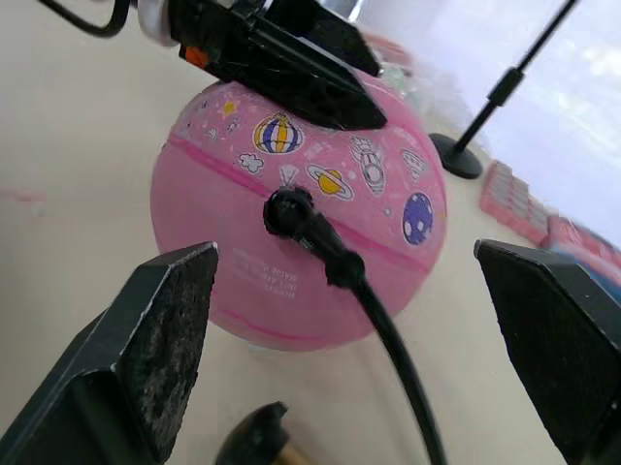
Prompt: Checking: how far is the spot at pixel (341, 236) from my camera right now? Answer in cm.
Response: 17.4cm

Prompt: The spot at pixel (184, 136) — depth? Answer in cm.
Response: 18.4cm

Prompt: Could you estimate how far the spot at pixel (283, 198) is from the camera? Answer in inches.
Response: 5.9in

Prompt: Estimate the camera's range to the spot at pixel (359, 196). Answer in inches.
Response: 6.9in

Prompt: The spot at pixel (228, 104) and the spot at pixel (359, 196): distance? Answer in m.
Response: 0.076m

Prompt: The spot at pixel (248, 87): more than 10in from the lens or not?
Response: no

